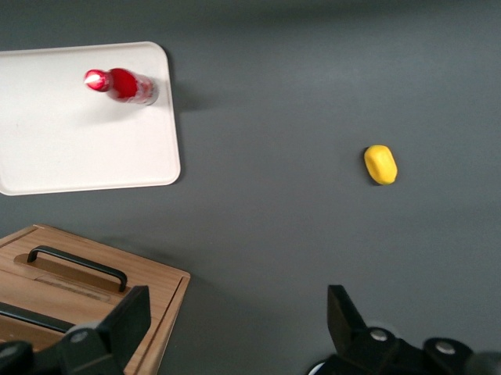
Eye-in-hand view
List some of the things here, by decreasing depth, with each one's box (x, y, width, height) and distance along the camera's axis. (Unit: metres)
1. white tray: [0, 42, 180, 153], 0.582 m
2. yellow block: [364, 145, 34, 40], 0.558 m
3. wooden drawer box: [0, 225, 189, 150], 0.468 m
4. red bottle: [84, 68, 74, 37], 0.423 m

